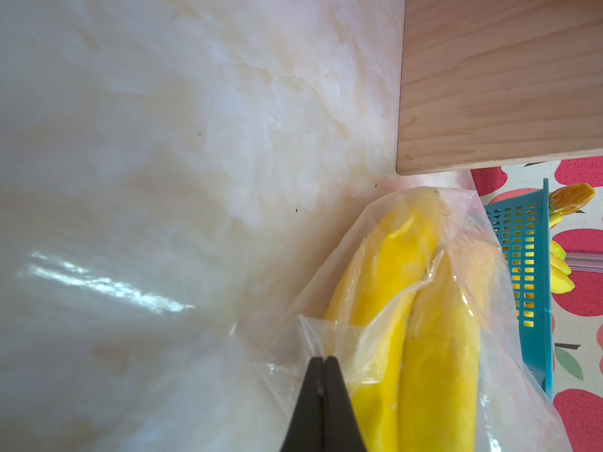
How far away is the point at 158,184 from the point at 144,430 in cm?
7.3

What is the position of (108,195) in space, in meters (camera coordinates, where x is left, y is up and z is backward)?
(0.055, 0.008, -0.082)

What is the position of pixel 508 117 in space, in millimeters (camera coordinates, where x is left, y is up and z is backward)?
(-143, 70, -170)

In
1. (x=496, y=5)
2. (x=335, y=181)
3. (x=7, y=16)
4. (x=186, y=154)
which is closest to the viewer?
(x=7, y=16)

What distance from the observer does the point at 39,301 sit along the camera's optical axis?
0.07 m

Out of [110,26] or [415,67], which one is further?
[415,67]

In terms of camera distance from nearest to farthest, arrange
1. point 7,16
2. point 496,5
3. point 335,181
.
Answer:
point 7,16 → point 335,181 → point 496,5

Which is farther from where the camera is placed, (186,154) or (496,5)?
(496,5)

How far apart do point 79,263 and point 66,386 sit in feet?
0.10

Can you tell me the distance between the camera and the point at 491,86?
0.588ft

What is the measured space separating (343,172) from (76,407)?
0.15m

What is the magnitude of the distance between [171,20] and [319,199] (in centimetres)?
9.4

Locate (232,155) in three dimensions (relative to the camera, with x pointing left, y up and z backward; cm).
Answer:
(2.8, 2.7, -11.1)

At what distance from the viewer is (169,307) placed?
95 millimetres

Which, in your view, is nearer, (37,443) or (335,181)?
(37,443)

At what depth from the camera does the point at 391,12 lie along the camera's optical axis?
0.707ft

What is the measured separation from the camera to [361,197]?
0.18 meters

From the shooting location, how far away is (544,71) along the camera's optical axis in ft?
0.52

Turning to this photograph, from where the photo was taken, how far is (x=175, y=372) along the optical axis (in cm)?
9.7

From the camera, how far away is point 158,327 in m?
0.09

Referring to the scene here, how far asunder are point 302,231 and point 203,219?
5.3 cm

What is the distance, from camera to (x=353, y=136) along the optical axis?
0.575ft

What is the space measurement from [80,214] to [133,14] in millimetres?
59
